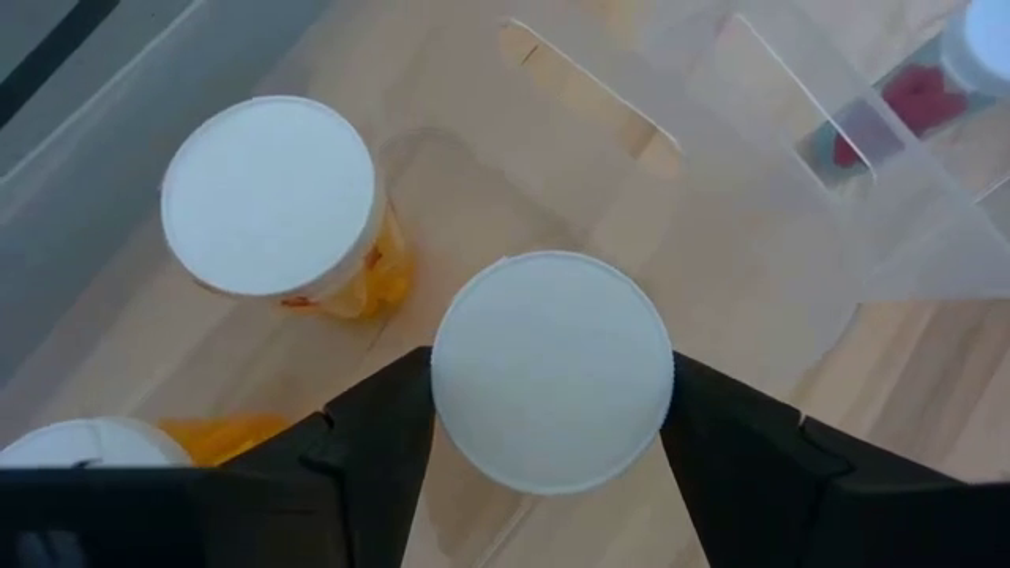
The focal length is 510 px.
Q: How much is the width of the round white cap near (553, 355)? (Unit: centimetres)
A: Around 4.2 cm across.
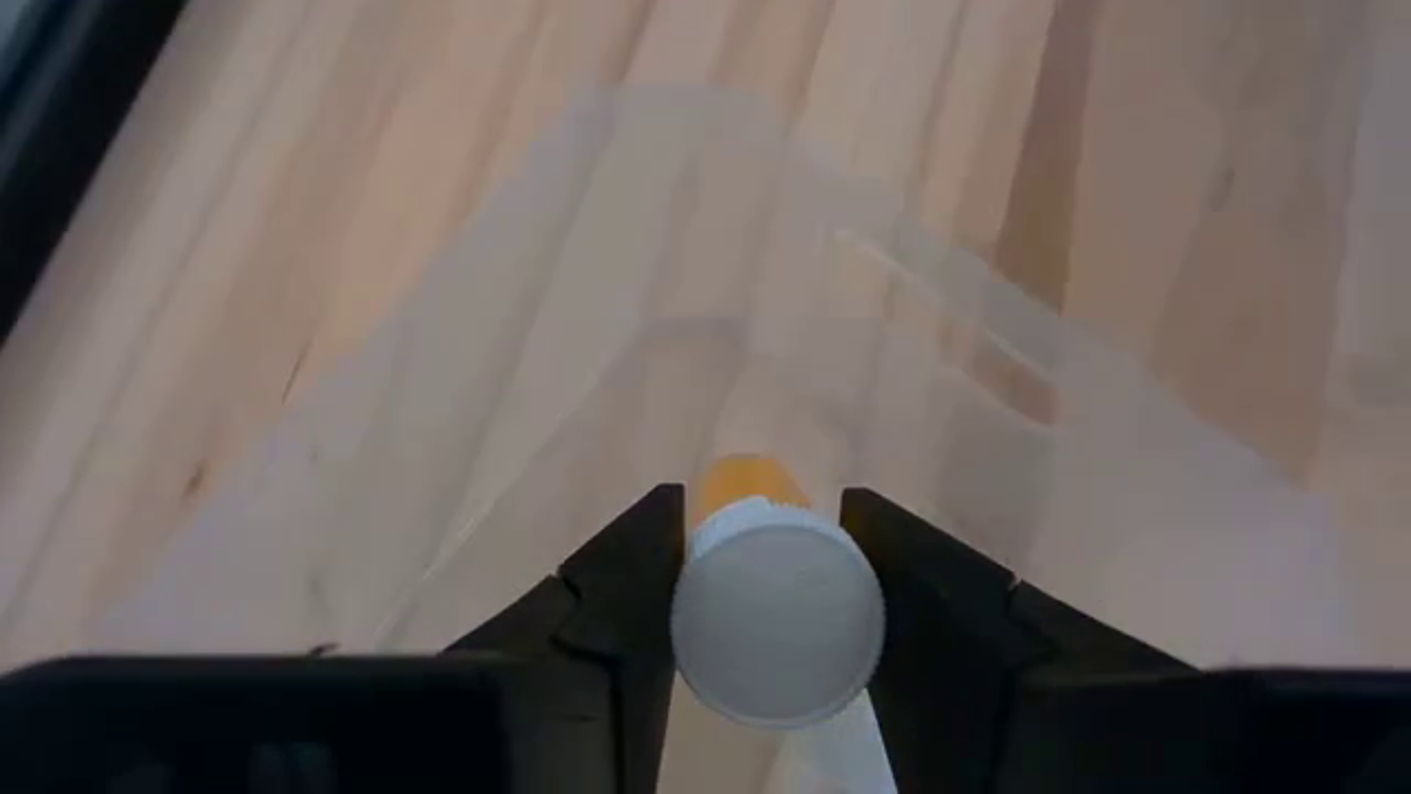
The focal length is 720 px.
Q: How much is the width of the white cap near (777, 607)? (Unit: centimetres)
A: Around 2.5 cm across.
